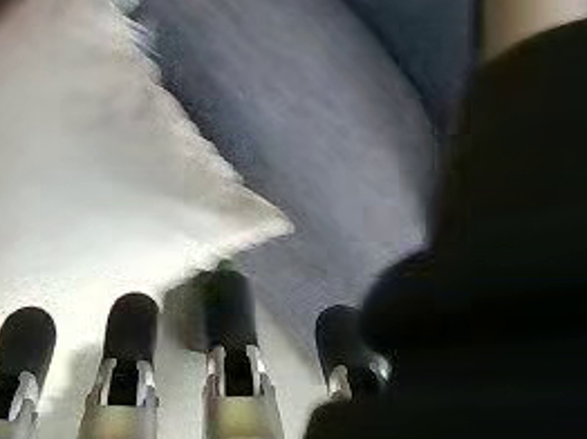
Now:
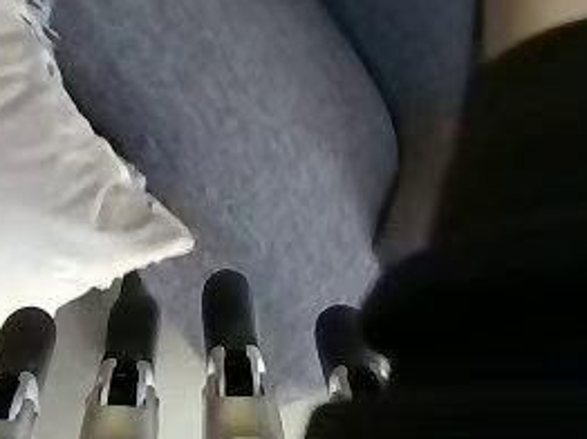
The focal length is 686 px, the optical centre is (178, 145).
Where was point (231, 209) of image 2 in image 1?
[314, 196]
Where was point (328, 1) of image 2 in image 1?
[367, 17]
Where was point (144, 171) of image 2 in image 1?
[240, 166]
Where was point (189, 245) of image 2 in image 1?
[286, 226]
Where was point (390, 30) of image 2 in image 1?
[427, 40]
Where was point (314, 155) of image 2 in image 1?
[379, 150]
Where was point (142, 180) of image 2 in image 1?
[240, 174]
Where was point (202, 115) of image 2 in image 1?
[285, 116]
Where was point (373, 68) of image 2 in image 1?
[412, 76]
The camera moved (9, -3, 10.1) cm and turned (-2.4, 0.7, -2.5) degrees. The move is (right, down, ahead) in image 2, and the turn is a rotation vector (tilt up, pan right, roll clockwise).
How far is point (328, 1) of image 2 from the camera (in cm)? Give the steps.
In image 1: (367, 17)
Lens distortion: small
Without the rotation = (367, 17) rotated by (2.4, -0.7, 2.5) degrees = (366, -4)
Shift in x = 366 - 328 = 38 px
Pixels from centre = 366 - 178 = 188 px
Depth = (focal length * move right - pixels from centre * move ahead) / shift = (686 * 9 - 188 * 10.1) / 38 = (6174 - 1898.8) / 38 = 4275.2 / 38 = 112.5 cm
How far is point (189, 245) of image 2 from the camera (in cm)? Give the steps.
In image 1: (286, 226)
Lens distortion: small
Without the rotation = (286, 226) rotated by (2.4, -0.7, 2.5) degrees = (274, 201)
Shift in x = 274 - 189 = 85 px
Pixels from centre = 274 - 178 = 96 px
Depth = (focal length * move right - pixels from centre * move ahead) / shift = (686 * 9 - 96 * 10.1) / 85 = (6174 - 969.6) / 85 = 5204.4 / 85 = 61.2 cm
